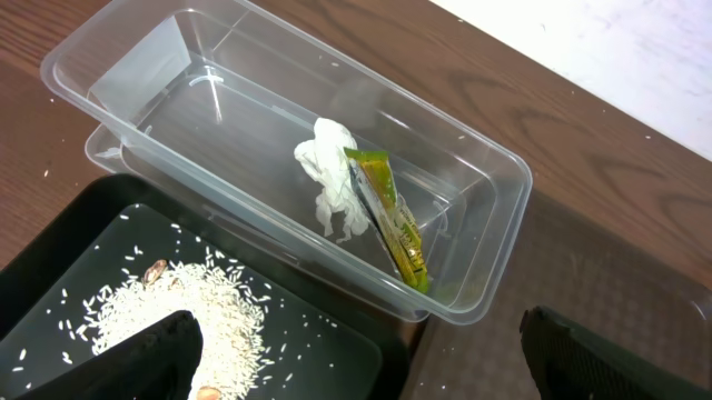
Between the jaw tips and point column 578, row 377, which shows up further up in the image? The jaw tips
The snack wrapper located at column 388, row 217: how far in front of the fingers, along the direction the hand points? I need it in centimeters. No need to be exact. 19 centimeters
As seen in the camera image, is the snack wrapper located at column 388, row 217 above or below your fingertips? Above
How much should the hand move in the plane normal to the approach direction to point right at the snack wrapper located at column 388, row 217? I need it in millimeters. Right 25 millimeters, then down 70 millimeters
